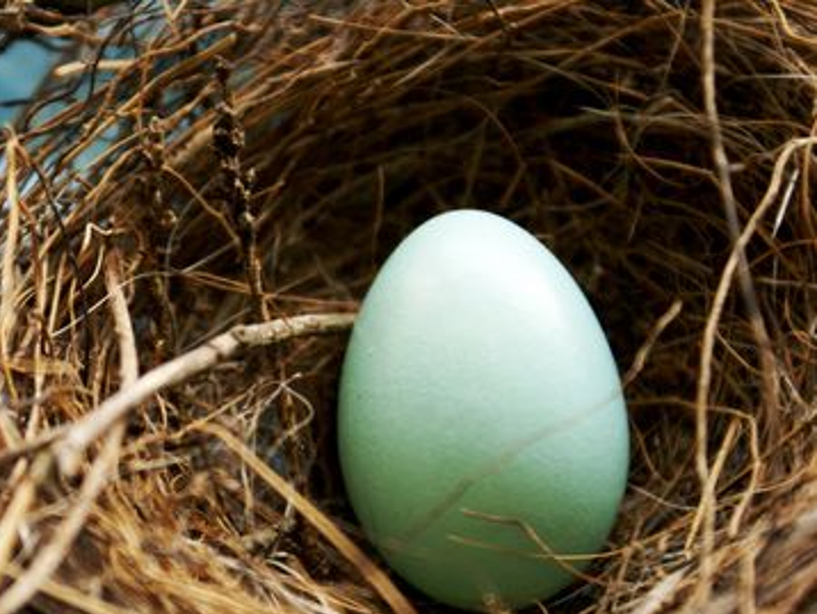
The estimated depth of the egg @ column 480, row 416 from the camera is 18 cm.
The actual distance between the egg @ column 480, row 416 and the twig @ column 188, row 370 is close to 3 cm.
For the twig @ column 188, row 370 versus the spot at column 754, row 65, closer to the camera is the twig @ column 188, row 370.
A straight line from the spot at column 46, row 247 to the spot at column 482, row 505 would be 4 cm long.
